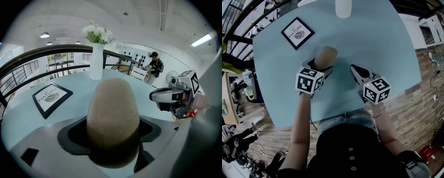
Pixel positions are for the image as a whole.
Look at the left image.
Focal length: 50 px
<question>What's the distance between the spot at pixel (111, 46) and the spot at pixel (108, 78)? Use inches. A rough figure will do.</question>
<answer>183 in</answer>
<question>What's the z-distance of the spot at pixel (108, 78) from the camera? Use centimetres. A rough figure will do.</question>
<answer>44 cm</answer>
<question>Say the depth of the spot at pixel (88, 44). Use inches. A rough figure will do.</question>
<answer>153 in</answer>
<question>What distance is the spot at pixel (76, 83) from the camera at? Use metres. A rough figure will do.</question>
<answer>0.29 m</answer>
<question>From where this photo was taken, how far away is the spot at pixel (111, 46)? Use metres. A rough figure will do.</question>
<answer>3.59 m</answer>
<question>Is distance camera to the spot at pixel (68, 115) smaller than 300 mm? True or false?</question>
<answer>true</answer>
